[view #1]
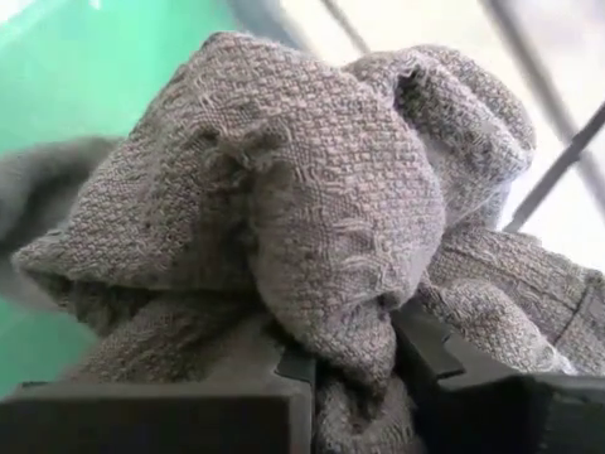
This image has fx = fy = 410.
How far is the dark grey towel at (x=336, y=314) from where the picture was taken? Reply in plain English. The distance from the camera to the dark grey towel at (x=336, y=314) is 7.6 cm.
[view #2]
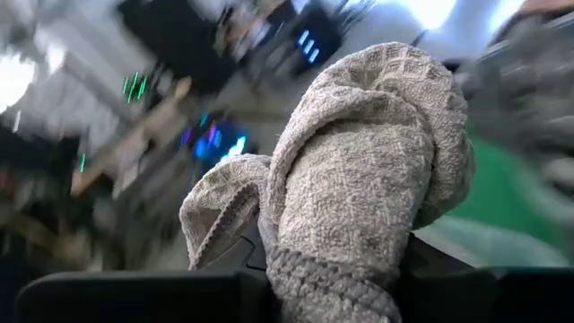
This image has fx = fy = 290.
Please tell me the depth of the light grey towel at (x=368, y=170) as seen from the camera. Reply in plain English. The camera depth at the light grey towel at (x=368, y=170) is 6.9 cm.
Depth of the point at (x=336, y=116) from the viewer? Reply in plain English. From where the picture was taken, the point at (x=336, y=116) is about 7.5 cm away.
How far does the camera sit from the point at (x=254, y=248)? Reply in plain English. The z-distance from the camera to the point at (x=254, y=248) is 6.8 cm.
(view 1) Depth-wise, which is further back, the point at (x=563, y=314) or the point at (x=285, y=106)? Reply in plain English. In terms of distance to the camera, between the point at (x=563, y=314) and the point at (x=285, y=106) the larger belongs to the point at (x=563, y=314).
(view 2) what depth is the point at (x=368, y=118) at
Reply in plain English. Along the camera's viewing axis, the point at (x=368, y=118) is 7.7 cm out.
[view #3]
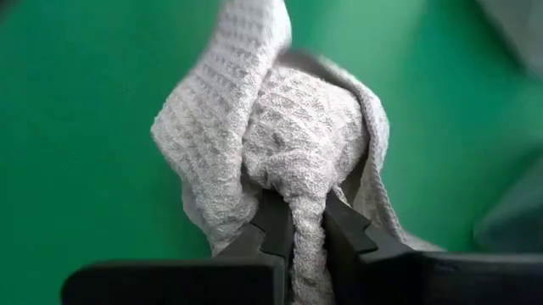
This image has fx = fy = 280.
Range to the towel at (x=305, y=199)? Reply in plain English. In this image, the depth of the towel at (x=305, y=199) is roughly 8.5 cm.
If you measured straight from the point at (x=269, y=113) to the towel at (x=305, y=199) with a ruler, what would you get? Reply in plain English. Straight-line distance, the point at (x=269, y=113) to the towel at (x=305, y=199): 3.6 cm.
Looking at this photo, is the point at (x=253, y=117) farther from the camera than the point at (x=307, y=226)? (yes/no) Yes.
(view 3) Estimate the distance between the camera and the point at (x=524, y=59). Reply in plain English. The z-distance from the camera to the point at (x=524, y=59) is 26.6 cm.
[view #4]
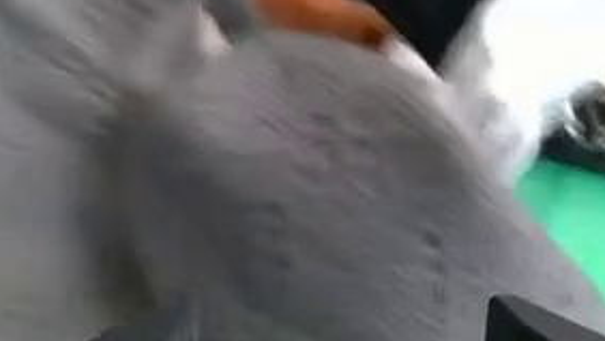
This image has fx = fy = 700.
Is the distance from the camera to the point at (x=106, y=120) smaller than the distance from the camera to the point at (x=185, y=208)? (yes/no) No.
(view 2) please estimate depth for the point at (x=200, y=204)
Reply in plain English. The range from the camera to the point at (x=200, y=204) is 12.0 cm.
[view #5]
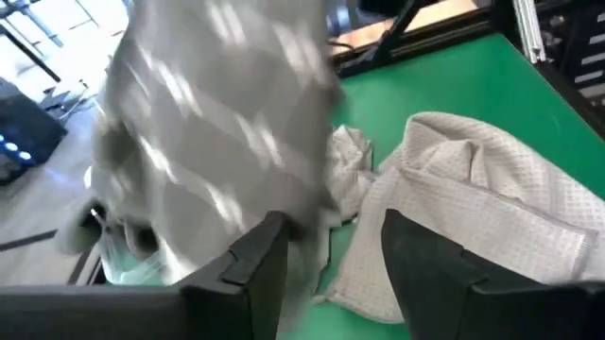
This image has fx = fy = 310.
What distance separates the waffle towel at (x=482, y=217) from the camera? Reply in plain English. The image puts the waffle towel at (x=482, y=217) at a depth of 31.2 cm.
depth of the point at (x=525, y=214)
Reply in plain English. The distance from the camera to the point at (x=525, y=214) comes out to 30.1 cm.
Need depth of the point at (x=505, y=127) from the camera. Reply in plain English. From where the picture was taken, the point at (x=505, y=127) is about 41.9 cm away.
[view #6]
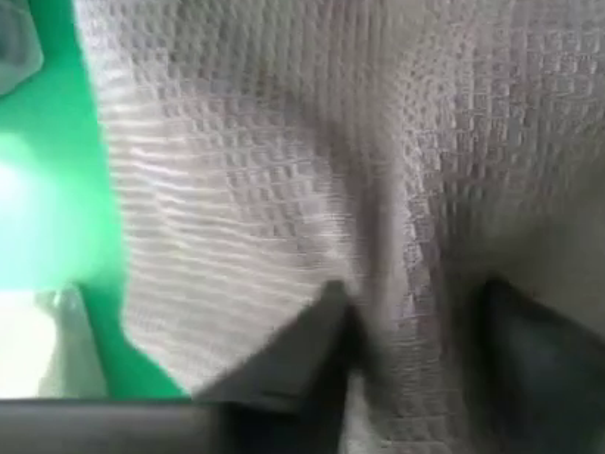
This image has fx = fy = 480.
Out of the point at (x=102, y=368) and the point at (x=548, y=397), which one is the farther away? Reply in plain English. Of the point at (x=102, y=368) and the point at (x=548, y=397), the more distant from the viewpoint is the point at (x=102, y=368).
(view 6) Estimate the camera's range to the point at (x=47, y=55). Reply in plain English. Judging by eye, the point at (x=47, y=55) is 33.2 cm from the camera.
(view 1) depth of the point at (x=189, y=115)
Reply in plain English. The camera is separated from the point at (x=189, y=115) by 8.5 cm.
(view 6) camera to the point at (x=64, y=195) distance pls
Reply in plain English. The camera depth at the point at (x=64, y=195) is 33.2 cm.
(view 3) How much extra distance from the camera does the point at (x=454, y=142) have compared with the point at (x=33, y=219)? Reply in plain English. The point at (x=454, y=142) is more remote from the camera than the point at (x=33, y=219) by 4.9 cm.
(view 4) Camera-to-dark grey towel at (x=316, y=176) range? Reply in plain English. The dark grey towel at (x=316, y=176) is at a depth of 16.6 cm.
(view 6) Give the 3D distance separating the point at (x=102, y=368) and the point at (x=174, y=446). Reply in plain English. distance from the point at (x=102, y=368) to the point at (x=174, y=446) is roughly 31.8 cm
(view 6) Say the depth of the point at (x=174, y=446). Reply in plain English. Judging by eye, the point at (x=174, y=446) is 3.8 cm from the camera.
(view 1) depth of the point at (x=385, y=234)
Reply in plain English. Seen from the camera, the point at (x=385, y=234) lies at a depth of 7.9 cm.
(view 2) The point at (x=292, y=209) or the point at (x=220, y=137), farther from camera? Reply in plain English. Of the pair the point at (x=292, y=209) and the point at (x=220, y=137), the one farther out is the point at (x=220, y=137).
